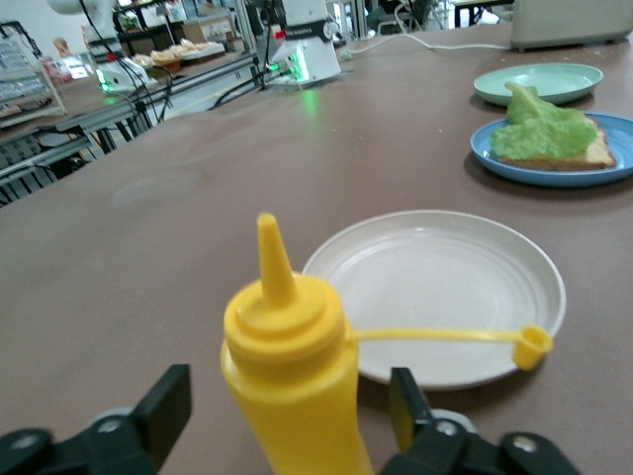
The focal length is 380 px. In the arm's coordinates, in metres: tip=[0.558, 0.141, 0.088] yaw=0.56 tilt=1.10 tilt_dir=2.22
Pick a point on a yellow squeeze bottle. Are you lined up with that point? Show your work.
Yellow squeeze bottle: at (289, 348)
Spot straight below the gripper: (293, 378)
Gap right in the picture: about 0.011 m
Gap up in the picture: about -0.024 m (as if seen from straight overhead; perspective puts the point's pixel above the landing spot)
Picture right, in the arm's axes = (cos(yaw), sin(yaw)) = (cos(0.56), sin(0.56)) = (0.847, 0.531)
Picture up, in the arm's axes = (-sin(yaw), cos(yaw)) = (-0.531, 0.847)
Move = gap right * picture right + gap up * picture up = 0.011 * (0.847, 0.531) + (-0.024) * (-0.531, 0.847) = (0.022, -0.014) m
New position = tip + move = (0.558, 0.141) + (0.022, -0.014) = (0.580, 0.127) m
Distance to move = sqrt(0.022^2 + (-0.014)^2) = 0.026 m
Lined up (within 0.02 m)? 0.026 >= 0.02, so no
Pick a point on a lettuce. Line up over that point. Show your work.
Lettuce: at (544, 129)
Spot straight below the gripper: (293, 378)
Gap right in the picture: about 0.279 m
Gap up in the picture: about 0.340 m
Picture right, in the arm's axes = (cos(yaw), sin(yaw)) = (cos(0.56), sin(0.56)) = (0.847, 0.531)
Picture up, in the arm's axes = (-sin(yaw), cos(yaw)) = (-0.531, 0.847)
Move = gap right * picture right + gap up * picture up = 0.279 * (0.847, 0.531) + 0.340 * (-0.531, 0.847) = (0.056, 0.436) m
New position = tip + move = (0.558, 0.141) + (0.056, 0.436) = (0.614, 0.577) m
Distance to move = sqrt(0.056^2 + 0.436^2) = 0.440 m
Lined up already (within 0.02 m)? 0.440 >= 0.02, so no
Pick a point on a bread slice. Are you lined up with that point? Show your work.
Bread slice: at (596, 157)
Spot straight below the gripper: (293, 378)
Gap right in the picture: about 0.310 m
Gap up in the picture: about 0.286 m
Picture right, in the arm's axes = (cos(yaw), sin(yaw)) = (cos(0.56), sin(0.56)) = (0.847, 0.531)
Picture up, in the arm's axes = (-sin(yaw), cos(yaw)) = (-0.531, 0.847)
Move = gap right * picture right + gap up * picture up = 0.310 * (0.847, 0.531) + 0.286 * (-0.531, 0.847) = (0.111, 0.407) m
New position = tip + move = (0.558, 0.141) + (0.111, 0.407) = (0.669, 0.548) m
Distance to move = sqrt(0.111^2 + 0.407^2) = 0.422 m
Lined up (within 0.02 m)? 0.422 >= 0.02, so no
